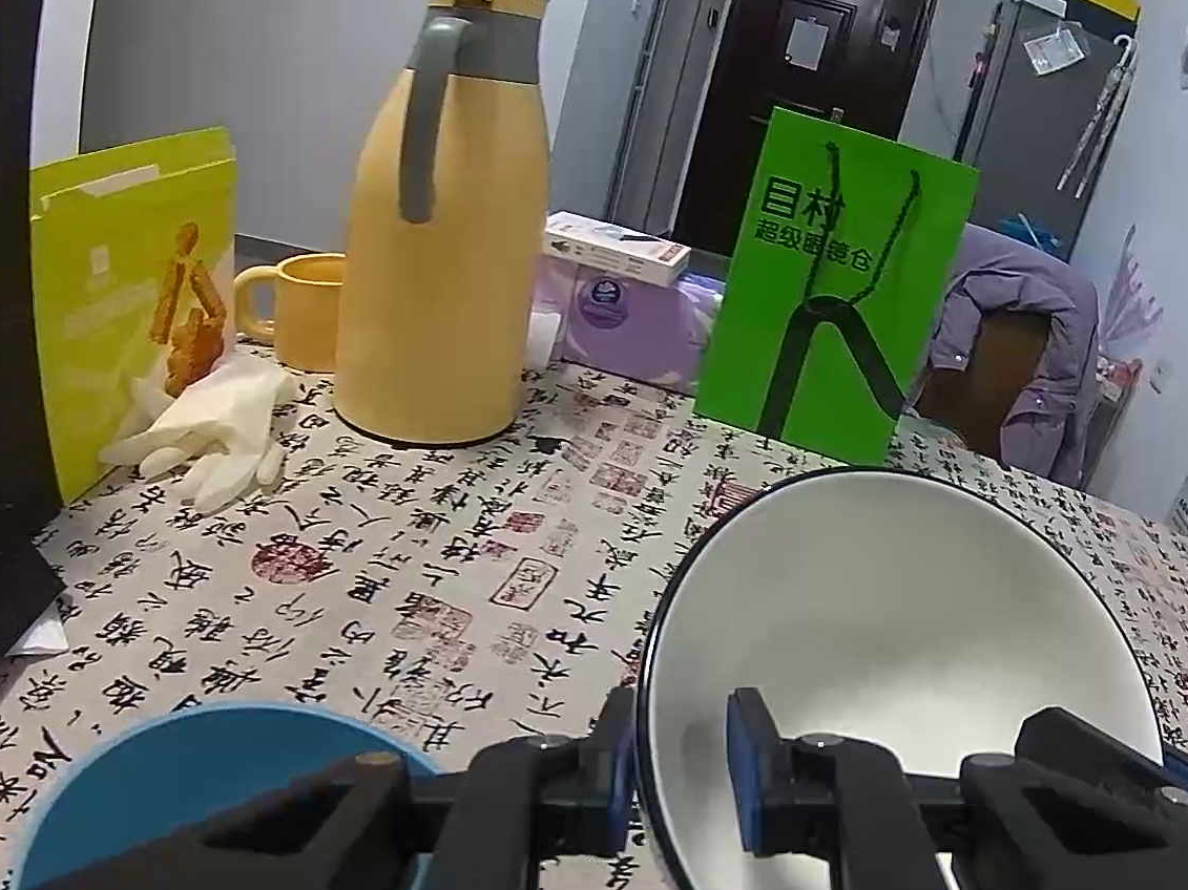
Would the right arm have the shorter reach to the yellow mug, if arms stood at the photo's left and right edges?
no
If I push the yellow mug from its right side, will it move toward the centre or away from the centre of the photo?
away from the centre
